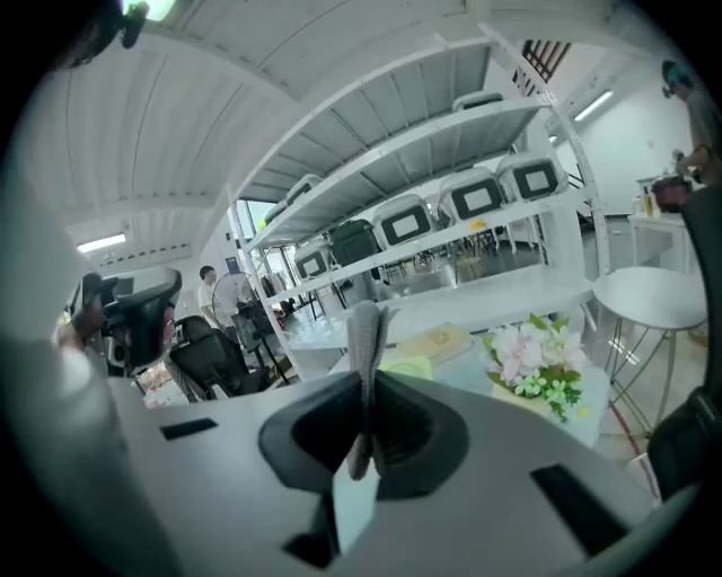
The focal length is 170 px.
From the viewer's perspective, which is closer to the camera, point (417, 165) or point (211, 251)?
point (417, 165)

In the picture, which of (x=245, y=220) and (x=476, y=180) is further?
(x=245, y=220)

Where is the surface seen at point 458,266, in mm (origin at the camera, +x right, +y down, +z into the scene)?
(1275, -276, 2206)

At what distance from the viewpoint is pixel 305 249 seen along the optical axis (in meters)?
1.093

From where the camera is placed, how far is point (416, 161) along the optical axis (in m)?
0.795

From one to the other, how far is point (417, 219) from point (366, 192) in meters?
0.429

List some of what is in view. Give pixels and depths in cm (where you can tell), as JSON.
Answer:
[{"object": "fan", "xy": [234, 295]}, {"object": "grey cloth", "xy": [363, 333], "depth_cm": 10.4}]

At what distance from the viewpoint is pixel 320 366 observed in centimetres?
206.6

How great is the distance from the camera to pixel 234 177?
1.667m

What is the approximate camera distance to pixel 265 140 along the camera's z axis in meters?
1.362

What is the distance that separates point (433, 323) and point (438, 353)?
315 millimetres

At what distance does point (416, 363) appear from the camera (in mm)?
355

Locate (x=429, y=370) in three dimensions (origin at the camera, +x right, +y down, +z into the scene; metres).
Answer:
(0.135, 0.184, 0.337)

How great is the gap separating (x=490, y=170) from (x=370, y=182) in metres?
0.620

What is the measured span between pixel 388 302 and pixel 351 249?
0.579 metres

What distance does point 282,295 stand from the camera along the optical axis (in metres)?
1.049

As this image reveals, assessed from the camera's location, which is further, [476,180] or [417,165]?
[417,165]

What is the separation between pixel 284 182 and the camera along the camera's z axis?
116.7cm
